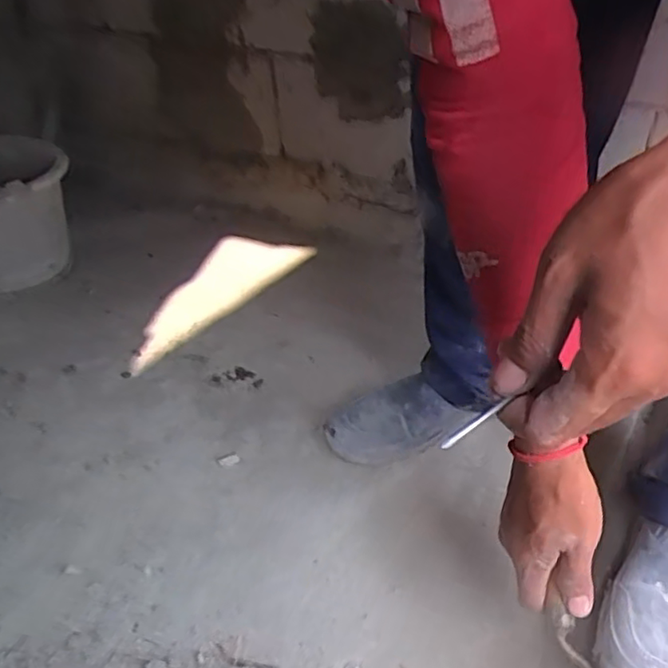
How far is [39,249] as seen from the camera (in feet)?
3.27

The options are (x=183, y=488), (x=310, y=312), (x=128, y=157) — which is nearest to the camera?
(x=183, y=488)

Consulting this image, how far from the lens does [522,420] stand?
0.27 meters

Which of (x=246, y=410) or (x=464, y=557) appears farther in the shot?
(x=246, y=410)

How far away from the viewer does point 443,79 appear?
13.21 inches

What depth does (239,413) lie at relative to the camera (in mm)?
766

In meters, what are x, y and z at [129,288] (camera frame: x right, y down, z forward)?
(-0.298, -0.061, 1.034)

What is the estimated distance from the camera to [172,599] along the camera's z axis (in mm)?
569

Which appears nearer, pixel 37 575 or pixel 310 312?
pixel 37 575

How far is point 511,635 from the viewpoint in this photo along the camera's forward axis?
0.51 metres

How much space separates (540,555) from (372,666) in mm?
183

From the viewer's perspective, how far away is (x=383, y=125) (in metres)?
1.01

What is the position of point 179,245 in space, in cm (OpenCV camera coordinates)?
(-24.9, -14.1, 114.6)

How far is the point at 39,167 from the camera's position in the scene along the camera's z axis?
0.98m

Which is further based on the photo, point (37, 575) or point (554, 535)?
point (37, 575)

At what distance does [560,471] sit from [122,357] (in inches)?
24.39

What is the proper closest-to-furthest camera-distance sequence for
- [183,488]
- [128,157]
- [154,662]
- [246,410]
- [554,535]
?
[554,535] → [154,662] → [183,488] → [246,410] → [128,157]

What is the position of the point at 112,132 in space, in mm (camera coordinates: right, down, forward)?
(-358, -331, 1188)

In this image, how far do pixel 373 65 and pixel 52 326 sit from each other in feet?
1.93

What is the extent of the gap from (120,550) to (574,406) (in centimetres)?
51.1

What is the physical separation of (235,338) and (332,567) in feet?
1.31

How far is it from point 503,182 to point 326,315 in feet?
1.92

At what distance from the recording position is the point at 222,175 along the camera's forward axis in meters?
1.16
